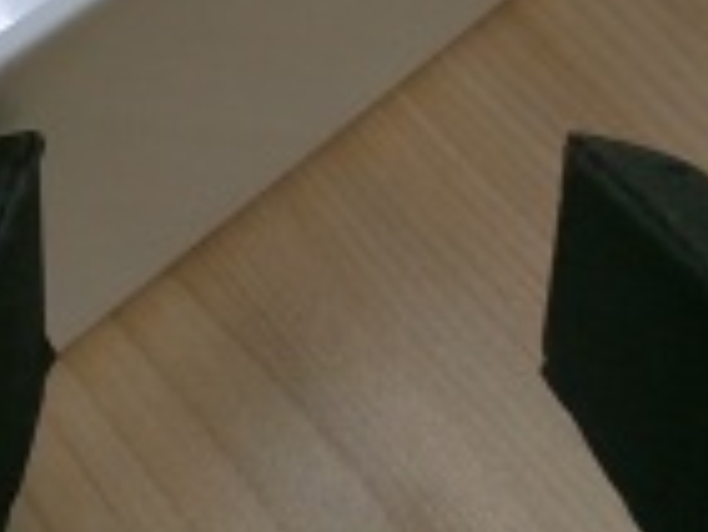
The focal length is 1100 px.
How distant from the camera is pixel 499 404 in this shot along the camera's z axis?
17.4 centimetres

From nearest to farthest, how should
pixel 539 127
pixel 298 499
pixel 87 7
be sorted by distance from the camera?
pixel 87 7
pixel 298 499
pixel 539 127

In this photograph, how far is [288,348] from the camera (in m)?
0.17

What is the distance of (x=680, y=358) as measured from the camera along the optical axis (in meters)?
0.09

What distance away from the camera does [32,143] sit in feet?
0.30

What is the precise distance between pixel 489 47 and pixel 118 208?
8.7 centimetres

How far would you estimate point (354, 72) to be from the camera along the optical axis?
0.17 metres

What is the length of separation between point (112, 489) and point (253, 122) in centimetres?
5.9

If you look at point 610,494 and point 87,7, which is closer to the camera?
point 87,7

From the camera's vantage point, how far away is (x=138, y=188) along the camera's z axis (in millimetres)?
141

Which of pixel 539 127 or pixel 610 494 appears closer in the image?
pixel 610 494

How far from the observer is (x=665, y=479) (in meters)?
0.09

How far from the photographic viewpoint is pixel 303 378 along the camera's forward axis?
0.17m

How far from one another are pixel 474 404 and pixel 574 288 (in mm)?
75

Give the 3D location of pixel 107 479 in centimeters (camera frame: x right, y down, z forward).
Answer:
(-3.8, 3.2, 16.6)

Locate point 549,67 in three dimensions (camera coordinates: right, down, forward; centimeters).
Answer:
(3.4, -3.6, 19.8)

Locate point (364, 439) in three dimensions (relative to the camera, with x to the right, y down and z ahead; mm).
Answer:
(1, 26, 171)

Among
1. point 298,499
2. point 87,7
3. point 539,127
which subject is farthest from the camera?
point 539,127

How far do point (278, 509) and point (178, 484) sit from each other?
0.051ft

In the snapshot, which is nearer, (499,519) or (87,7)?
(87,7)

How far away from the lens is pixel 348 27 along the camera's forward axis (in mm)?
157

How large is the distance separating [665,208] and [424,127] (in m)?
0.10

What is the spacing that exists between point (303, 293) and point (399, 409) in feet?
0.08
